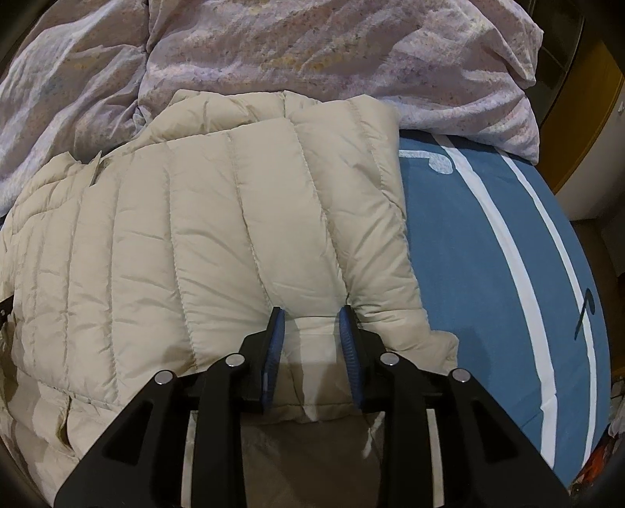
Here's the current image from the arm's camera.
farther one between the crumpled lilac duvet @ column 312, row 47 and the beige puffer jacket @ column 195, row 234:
The crumpled lilac duvet
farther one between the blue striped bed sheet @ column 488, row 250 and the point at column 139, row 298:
The blue striped bed sheet @ column 488, row 250
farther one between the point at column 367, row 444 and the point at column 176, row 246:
The point at column 176, row 246
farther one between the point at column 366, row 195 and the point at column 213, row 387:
The point at column 366, row 195
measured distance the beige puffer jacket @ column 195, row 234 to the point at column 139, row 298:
4.6 centimeters
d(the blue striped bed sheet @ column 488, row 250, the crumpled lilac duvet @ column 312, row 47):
24.0 centimeters
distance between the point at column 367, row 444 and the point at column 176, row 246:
13.7 centimeters
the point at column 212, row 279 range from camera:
10.7 centimeters
